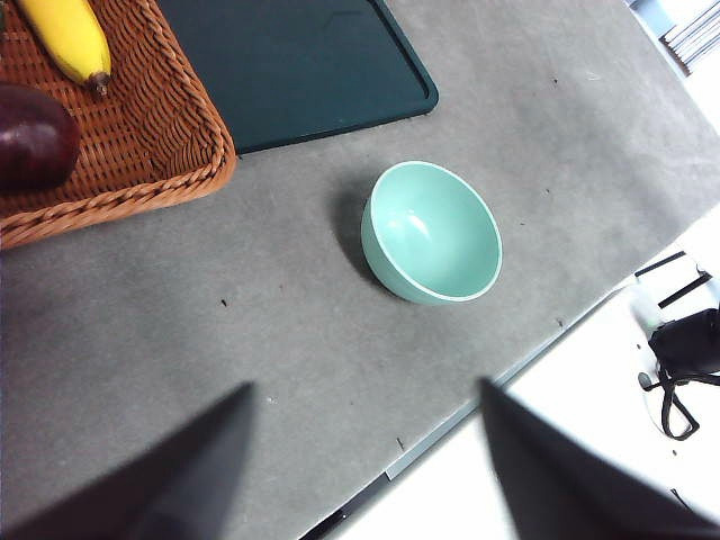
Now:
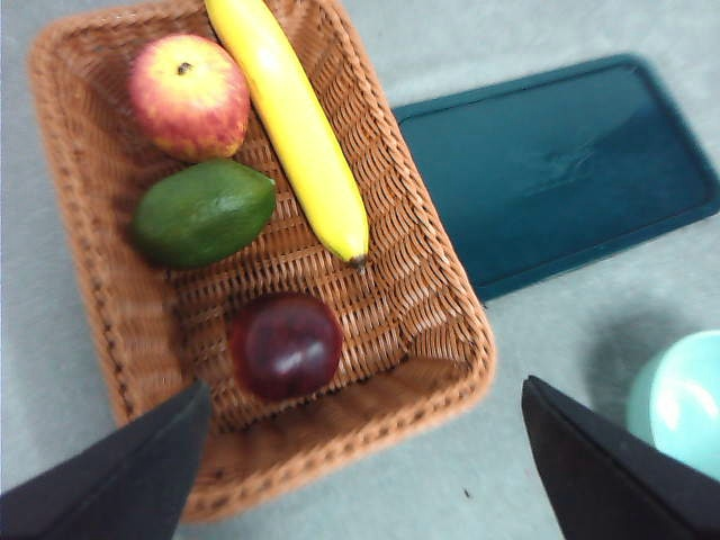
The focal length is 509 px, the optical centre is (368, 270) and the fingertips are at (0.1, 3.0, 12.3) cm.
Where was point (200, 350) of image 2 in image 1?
out of view
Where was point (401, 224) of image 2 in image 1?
[144, 55]
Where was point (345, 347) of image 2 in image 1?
[91, 171]
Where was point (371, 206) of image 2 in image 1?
[116, 46]
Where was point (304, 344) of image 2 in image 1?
[30, 120]
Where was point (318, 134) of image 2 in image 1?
out of view
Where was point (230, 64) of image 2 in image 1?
out of view
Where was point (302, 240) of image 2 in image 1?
[42, 75]
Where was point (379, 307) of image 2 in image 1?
[129, 142]
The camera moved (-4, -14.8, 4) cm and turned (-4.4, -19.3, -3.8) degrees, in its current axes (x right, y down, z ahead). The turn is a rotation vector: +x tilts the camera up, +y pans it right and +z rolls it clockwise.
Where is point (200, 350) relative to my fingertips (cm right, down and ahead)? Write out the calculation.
Same point in image 1: out of view, so can't triangulate
Depth ≈ 30.9 cm
Right of the camera = (x − centre x) × depth ÷ focal length = (200 − 368) × 30.9 ÷ 509 = -10.2 cm
Down from the camera = (y − centre y) × depth ÷ focal length = (350 − 270) × 30.9 ÷ 509 = 4.9 cm
From the fingertips = (right, down, depth) − fingertips = (-10.2, 4.9, 30.9) − (0.1, 3.0, 12.3) = (-10.3, 1.9, 18.6) cm
If I closed now, would that point be between the fingertips? no
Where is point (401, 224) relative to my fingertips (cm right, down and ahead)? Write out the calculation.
Same point in image 1: (144, 55)
Lens distortion: small
With the camera's turn undone = (144, 55) rotated by (4.4, 19.3, 3.8) degrees = (339, 18)
Disparity in y = 18 − 224 = -206 px
Pixels from centre = 18 − 270 = -252 px
Depth = (focal length × move down − pixels from centre × move ahead) ÷ disparity = (509 × (-14.8) − (-252) × 4) ÷ (-206) = (-7533.2 − (-1008)) ÷ (-206) = -6525.2 ÷ (-206) = 31.7 cm
Right of the camera = (x − centre x) × depth ÷ focal length = (401 − 368) × 31.7 ÷ 509 = 2.1 cm
Down from the camera = (y − centre y) × depth ÷ focal length = (224 − 270) × 31.7 ÷ 509 = -2.9 cm
From the fingertips = (right, down, depth) − fingertips = (2.1, -2.9, 31.7) − (0.1, 3.0, 12.3) = (2.0, -5.9, 19.4) cm
If I closed now, would that point be between the fingertips? no
